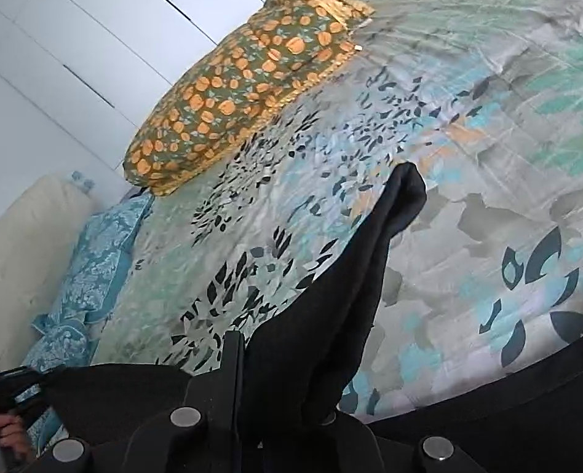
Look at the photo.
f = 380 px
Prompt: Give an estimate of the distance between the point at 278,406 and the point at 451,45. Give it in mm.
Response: roughly 723 millimeters

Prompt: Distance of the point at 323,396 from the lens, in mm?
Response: roughly 84 millimeters

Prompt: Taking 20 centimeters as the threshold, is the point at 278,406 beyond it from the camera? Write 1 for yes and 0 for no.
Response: 0

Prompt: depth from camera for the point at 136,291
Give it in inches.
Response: roughly 39.2 inches

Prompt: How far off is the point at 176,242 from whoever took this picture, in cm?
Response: roughly 105.2 centimeters

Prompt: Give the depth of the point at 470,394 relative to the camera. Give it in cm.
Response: roughly 23.9 centimeters

